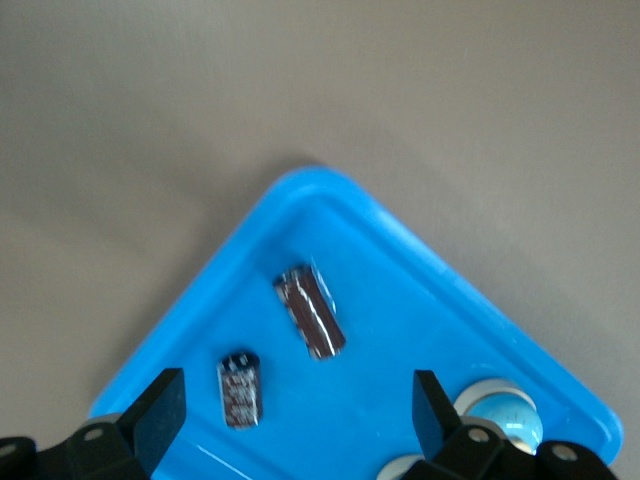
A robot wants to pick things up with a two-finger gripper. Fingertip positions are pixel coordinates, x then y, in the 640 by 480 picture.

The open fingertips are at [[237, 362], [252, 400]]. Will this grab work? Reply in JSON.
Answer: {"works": false, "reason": "too_narrow"}

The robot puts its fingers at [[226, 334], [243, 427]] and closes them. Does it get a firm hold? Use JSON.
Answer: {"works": true}

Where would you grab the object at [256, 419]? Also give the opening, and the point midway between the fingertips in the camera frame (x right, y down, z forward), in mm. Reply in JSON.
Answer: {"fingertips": [[211, 384], [277, 378]], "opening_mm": 50, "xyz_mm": [-59, 103, 290]}

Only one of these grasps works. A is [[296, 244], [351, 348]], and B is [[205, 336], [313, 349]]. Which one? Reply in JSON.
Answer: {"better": "A", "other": "finger_hits_object"}

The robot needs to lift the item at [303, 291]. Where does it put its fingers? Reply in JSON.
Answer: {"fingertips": [[282, 318], [342, 290]]}

